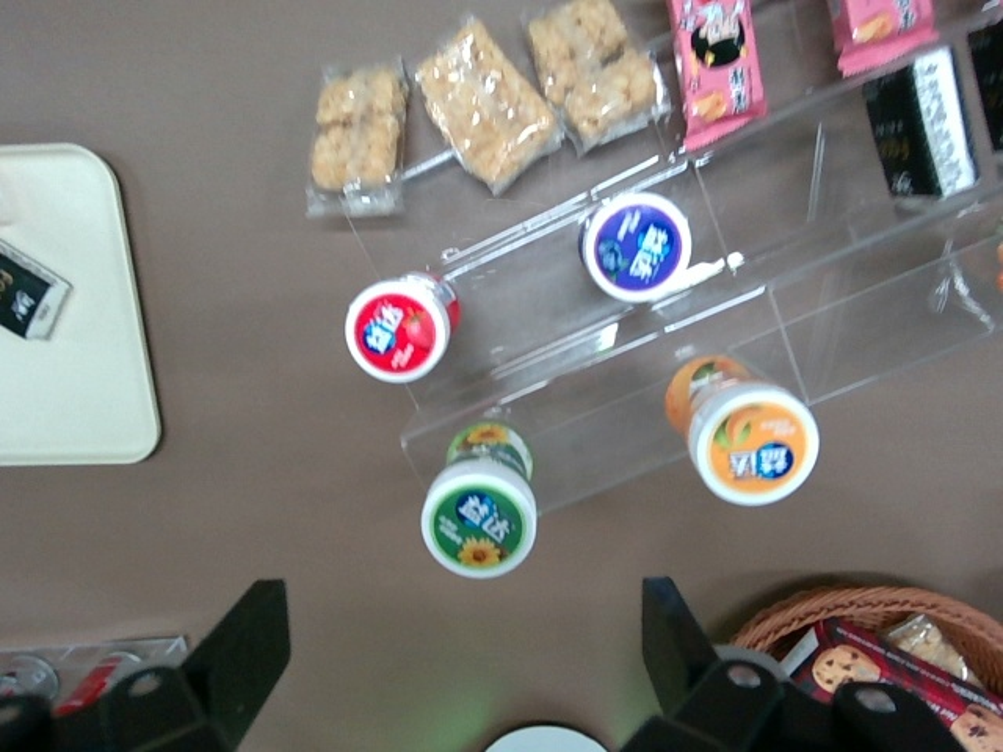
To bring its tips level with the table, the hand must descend 35cm.
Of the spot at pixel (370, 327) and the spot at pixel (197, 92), the spot at pixel (370, 327) is higher.
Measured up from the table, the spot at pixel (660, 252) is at 17cm.
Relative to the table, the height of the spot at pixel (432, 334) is 17cm.
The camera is 49cm above the table.
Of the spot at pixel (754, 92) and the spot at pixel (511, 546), the spot at pixel (511, 546) is higher.
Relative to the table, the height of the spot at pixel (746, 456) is 23cm.
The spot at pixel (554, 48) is 3cm above the table.
